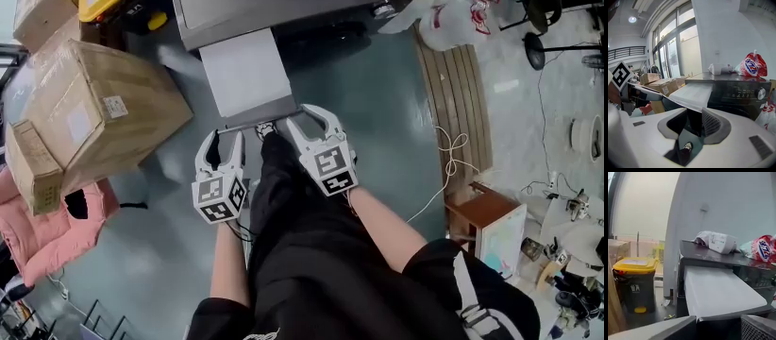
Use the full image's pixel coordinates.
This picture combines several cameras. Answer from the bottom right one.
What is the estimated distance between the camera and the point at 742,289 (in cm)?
18.5

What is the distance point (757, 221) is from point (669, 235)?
1.244 metres

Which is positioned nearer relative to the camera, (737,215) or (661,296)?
(737,215)

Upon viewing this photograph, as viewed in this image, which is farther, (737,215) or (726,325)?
(737,215)

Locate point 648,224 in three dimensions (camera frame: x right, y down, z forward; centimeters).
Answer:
(-61.3, -43.4, 130.5)

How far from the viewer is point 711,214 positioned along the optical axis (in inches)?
42.86

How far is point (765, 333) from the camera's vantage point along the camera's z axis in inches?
1.71

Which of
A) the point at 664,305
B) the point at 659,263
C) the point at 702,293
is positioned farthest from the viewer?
the point at 659,263

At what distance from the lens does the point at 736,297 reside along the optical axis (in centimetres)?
15.5

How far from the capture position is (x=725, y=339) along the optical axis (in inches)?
3.64

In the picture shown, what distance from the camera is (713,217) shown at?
1.099m

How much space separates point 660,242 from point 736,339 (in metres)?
1.404

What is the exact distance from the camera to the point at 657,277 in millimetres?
1517

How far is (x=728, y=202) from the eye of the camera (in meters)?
1.061

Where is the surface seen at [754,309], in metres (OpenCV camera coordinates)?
(0.111, 0.099, 0.125)

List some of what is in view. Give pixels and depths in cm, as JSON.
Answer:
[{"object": "drawer", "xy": [718, 289], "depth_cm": 17.4}]

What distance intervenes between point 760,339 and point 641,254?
142.0 centimetres

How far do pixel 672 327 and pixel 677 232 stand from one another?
43.03 inches
